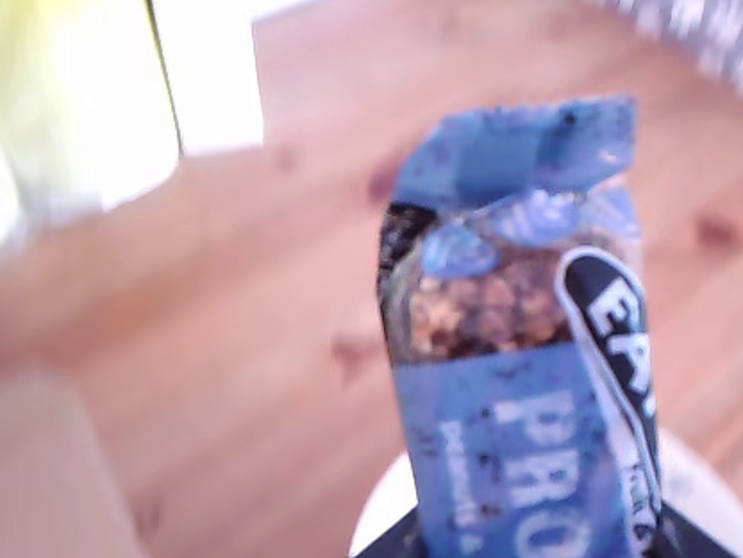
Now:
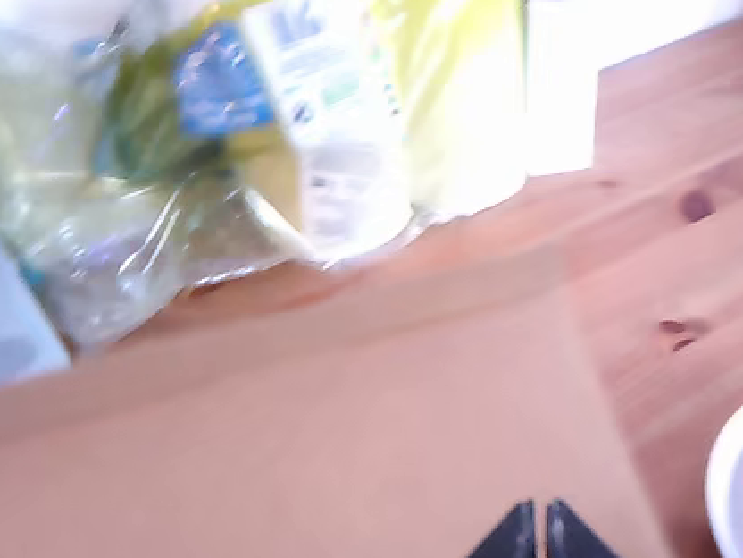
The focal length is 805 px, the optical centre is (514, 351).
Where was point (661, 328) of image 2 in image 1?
[333, 354]
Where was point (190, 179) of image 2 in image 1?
out of view
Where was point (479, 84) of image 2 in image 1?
[80, 54]
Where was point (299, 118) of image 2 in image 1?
out of view
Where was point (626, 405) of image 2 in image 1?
[281, 458]
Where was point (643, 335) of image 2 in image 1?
[313, 363]
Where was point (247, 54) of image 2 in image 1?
out of view
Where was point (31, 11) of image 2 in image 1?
out of view
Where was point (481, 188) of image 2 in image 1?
[116, 175]
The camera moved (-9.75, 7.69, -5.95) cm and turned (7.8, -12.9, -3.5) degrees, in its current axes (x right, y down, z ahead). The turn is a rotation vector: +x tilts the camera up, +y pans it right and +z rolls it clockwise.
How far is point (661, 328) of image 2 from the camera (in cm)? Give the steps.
Match in image 1: (333, 354)
Lens distortion: small
With the camera's turn undone = (333, 354) rotated by (-7.8, 12.9, 3.5) degrees = (513, 458)
Parallax in x = 513 - 661 = -148 px
Pixels from centre = 513 - 514 = -1 px
Depth = (focal length * move right - pixels from centre * move ahead) / parallax = (805 * (-9.75) - (-1) * (-5.95)) / (-148) = (-7848.75 - 5.95) / (-148) = -7854.7 / (-148) = 53.1 cm
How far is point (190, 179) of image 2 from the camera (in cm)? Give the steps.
Match in image 1: out of view, so can't triangulate
Estimated depth: about 52.3 cm
